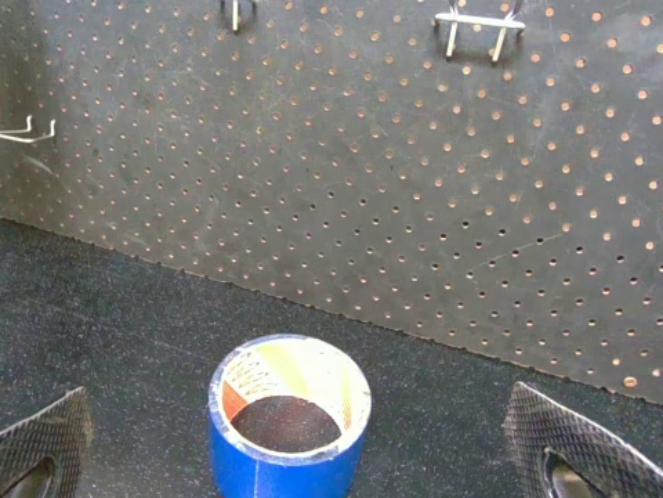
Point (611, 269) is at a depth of 32.7 cm.
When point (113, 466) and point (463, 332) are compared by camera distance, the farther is point (463, 332).
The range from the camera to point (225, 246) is 40.4 cm.
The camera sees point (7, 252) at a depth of 41.1 cm.
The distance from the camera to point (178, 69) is 35.8 cm.
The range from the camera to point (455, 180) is 33.4 cm.
